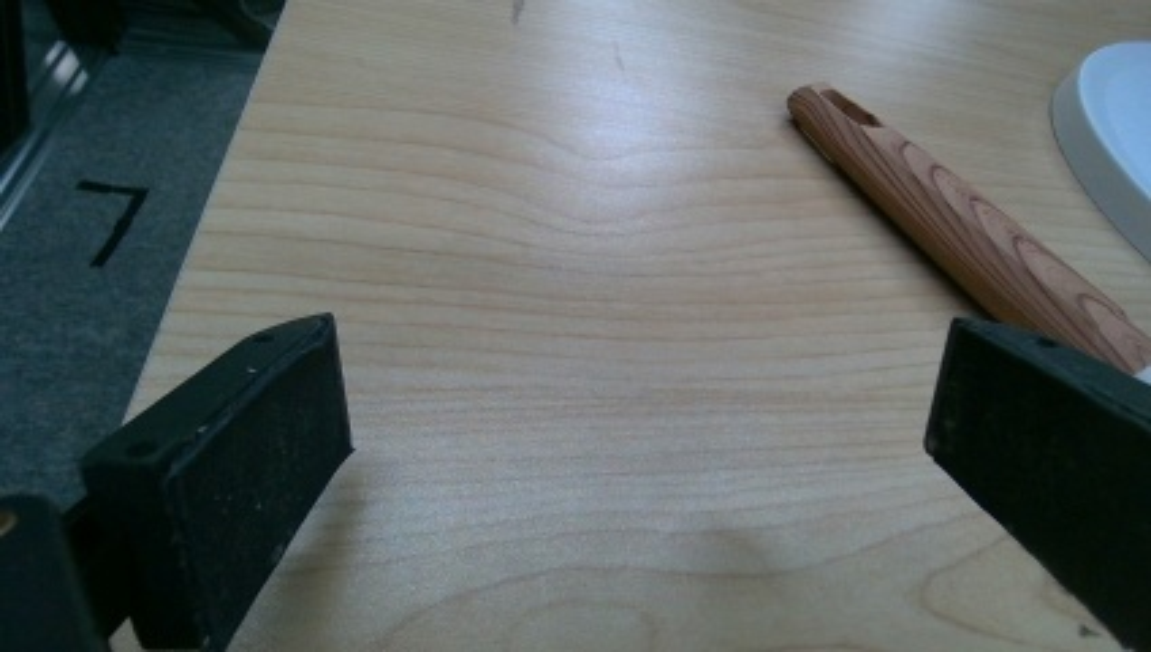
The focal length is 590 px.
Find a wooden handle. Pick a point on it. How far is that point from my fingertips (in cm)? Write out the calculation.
Where the fingertips would meet: at (628, 336), depth ≈ 11.2 cm
Wooden handle: at (1024, 286), depth ≈ 14.4 cm
Ahead = object depth - fingertip depth = 14.4 - 11.2 = 3.2 cm
Right of the fingertips ≈ 10.1 cm
Down from the fingertips ≈ -1.2 cm
Distance = √(ahead² + right² + down²) = √(3.2² + 10.1² + (-1.2)²) = 10.7 cm
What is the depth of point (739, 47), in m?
0.21
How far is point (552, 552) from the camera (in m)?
0.10
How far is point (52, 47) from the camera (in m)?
1.04
